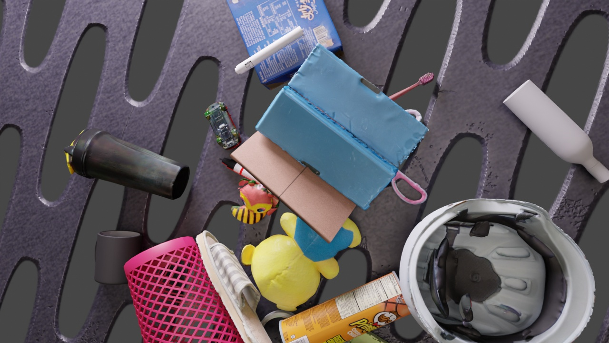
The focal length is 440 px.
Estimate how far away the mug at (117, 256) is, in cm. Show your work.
Edges: (118, 230), (118, 284)
Physical span parallel to the image plane ≈ 10.4 cm
Span in the image = 284 - 230 = 54 px
Depth = focal length * physical span / span in the image = 440 * 10.4 / 54 = 84.7 cm
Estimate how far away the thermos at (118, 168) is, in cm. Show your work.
Edges: (64, 148), (187, 184)
Physical span parallel to the image plane ≈ 23.9 cm
Span in the image = sqrt((187 - 64)^2 + (184 - 148)^2) = 128 px
Depth = focal length * physical span / span in the image = 440 * 23.9 / 128 = 82.2 cm
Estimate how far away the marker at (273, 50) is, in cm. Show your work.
Edges: (235, 72), (303, 29)
Physical span parallel to the image plane ≈ 13.4 cm
Span in the image = sqrt((303 - 235)^2 + (72 - 29)^2) = 80 px
Depth = focal length * physical span / span in the image = 440 * 13.4 / 80 = 73.7 cm
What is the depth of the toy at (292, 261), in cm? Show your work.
Edges: (262, 295), (351, 219)
Physical span parallel to the image plane ≈ 20.4 cm
Span in the image = sqrt((351 - 262)^2 + (295 - 219)^2) = 117 px
Depth = focal length * physical span / span in the image = 440 * 20.4 / 117 = 76.7 cm
